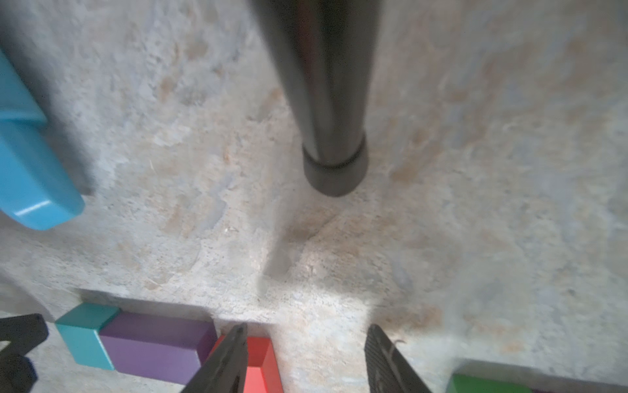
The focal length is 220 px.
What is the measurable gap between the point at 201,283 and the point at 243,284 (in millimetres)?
23

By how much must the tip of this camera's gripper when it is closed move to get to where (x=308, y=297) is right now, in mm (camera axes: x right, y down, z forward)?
(1, -10, 9)

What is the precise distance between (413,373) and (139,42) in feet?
0.449

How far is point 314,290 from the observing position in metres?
0.102

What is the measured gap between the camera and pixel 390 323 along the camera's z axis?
10.0 cm

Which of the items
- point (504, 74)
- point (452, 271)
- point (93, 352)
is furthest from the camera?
point (93, 352)

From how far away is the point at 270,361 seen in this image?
4.38 inches

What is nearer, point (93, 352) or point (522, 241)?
point (522, 241)

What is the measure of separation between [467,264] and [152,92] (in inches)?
5.29

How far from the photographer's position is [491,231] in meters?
0.078

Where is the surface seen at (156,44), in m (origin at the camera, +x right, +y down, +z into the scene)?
(-0.052, -0.053, 0.078)

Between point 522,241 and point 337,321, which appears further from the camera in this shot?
point 337,321

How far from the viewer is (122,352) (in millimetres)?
119

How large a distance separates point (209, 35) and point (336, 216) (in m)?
0.074

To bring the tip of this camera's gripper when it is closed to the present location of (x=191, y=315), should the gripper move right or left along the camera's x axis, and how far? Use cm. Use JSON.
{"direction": "left", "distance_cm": 6.3}

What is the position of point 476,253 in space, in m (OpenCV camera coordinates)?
(0.063, 0.016, 0.082)

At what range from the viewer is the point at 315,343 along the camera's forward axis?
11.3 centimetres

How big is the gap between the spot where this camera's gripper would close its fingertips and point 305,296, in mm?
14

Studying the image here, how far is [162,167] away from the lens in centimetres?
9.4

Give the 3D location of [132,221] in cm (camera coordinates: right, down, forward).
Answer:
(-8.3, 0.7, 10.6)

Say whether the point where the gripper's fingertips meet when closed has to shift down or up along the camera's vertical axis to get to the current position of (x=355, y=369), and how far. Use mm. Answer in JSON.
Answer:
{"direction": "down", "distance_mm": 28}

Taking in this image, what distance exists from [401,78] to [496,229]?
0.059 meters

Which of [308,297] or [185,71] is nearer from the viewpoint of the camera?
[185,71]

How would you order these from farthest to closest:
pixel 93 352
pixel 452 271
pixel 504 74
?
1. pixel 93 352
2. pixel 452 271
3. pixel 504 74

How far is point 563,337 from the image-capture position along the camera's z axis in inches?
3.35

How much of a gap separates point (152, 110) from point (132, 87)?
0.010 metres

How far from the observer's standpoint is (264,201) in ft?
0.295
